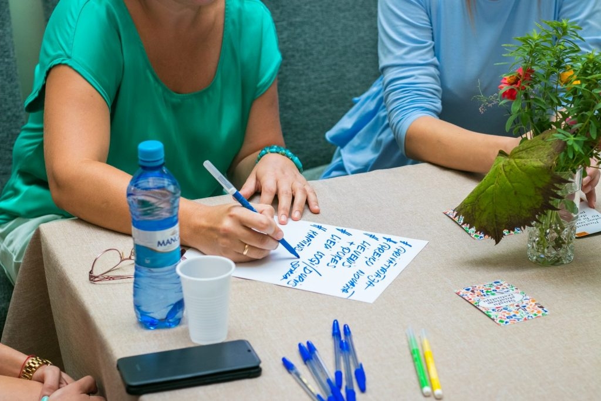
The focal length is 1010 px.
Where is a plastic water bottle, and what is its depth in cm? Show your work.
Position in the image: (156, 240)
Edge pixels: (151, 141), (159, 326)
Size in pixels = √((159 - 151)² + (326 - 141)²) = 185 px
True size ≈ 20.1 cm
Depth = focal length · true size / size in pixels = 1010 · 20.1 / 185 = 109.7 cm
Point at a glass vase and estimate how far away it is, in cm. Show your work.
Position in the image: (557, 226)
Edge pixels: (543, 265), (580, 169)
Size in pixels = √((580 - 543)² + (265 - 169)²) = 103 px
True size ≈ 12.9 cm
Depth = focal length · true size / size in pixels = 1010 · 12.9 / 103 = 126.5 cm
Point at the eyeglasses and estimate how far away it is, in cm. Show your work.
Position in the image: (111, 265)
Edge pixels: (88, 273), (182, 248)
Size in pixels = √((182 - 88)² + (273 - 248)²) = 97 px
True size ≈ 12.2 cm
Depth = focal length · true size / size in pixels = 1010 · 12.2 / 97 = 127.0 cm
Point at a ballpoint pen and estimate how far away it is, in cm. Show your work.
Position in the image: (240, 198)
Edge pixels: (203, 162), (299, 257)
Size in pixels = √((299 - 203)² + (257 - 162)²) = 135 px
True size ≈ 16.7 cm
Depth = focal length · true size / size in pixels = 1010 · 16.7 / 135 = 124.9 cm
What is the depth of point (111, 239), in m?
1.317
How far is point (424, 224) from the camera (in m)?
1.367
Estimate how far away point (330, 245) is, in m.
1.315
